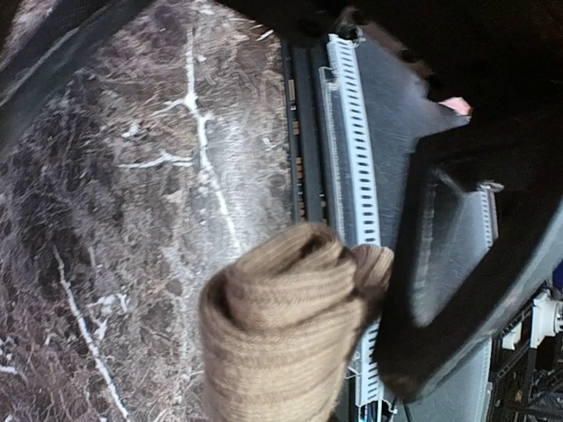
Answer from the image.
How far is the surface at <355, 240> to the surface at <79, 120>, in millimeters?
334

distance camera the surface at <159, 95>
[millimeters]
280

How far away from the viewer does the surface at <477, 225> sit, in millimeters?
508

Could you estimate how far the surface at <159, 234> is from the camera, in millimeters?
265

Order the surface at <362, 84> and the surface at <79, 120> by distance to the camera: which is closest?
surface at <79, 120>

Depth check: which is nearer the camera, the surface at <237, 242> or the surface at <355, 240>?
surface at <237, 242>

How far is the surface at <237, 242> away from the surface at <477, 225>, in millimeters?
488

